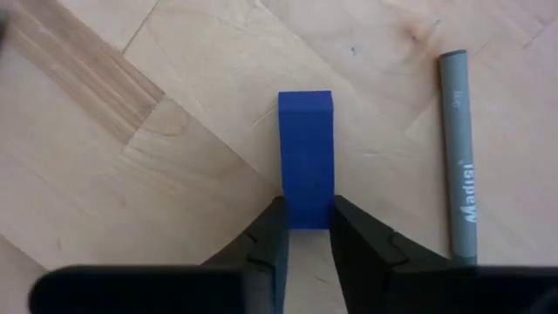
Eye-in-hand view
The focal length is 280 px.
Let me check the distance from the surface at (450, 51) to the surface at (429, 85). Answer in cm.
1.3

Give me the range from the camera to the surface at (451, 257). Answer in cm.
10.3

please estimate depth for the surface at (429, 85)
Answer in cm.
9.5

Estimate depth: the surface at (20, 58). Answer in cm.
9.3

